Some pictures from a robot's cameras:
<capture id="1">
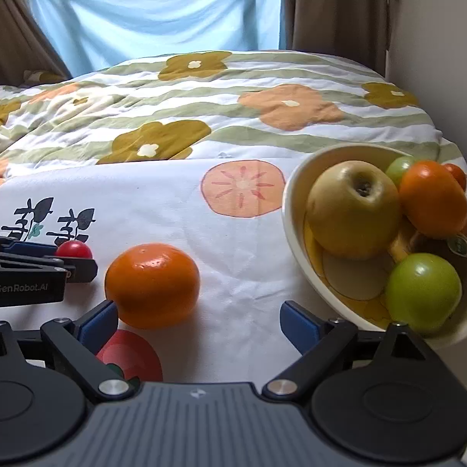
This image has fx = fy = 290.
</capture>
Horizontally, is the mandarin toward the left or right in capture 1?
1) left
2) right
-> 1) left
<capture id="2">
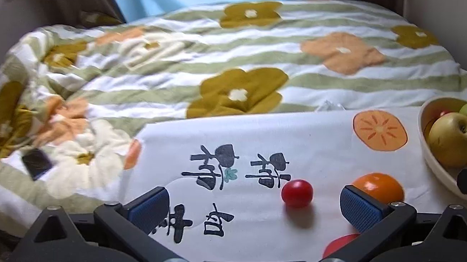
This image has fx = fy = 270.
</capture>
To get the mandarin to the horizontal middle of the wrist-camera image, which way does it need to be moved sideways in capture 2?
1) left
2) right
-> 1) left
